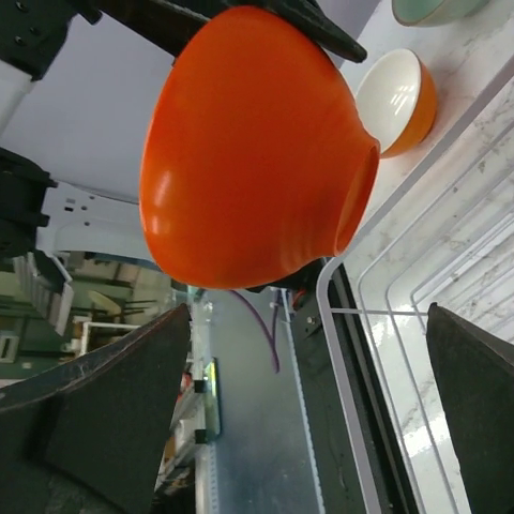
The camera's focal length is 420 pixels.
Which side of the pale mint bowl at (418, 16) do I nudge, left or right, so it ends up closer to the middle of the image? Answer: right
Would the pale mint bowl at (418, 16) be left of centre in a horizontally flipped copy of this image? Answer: yes
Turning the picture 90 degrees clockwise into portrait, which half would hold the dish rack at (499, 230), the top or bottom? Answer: bottom
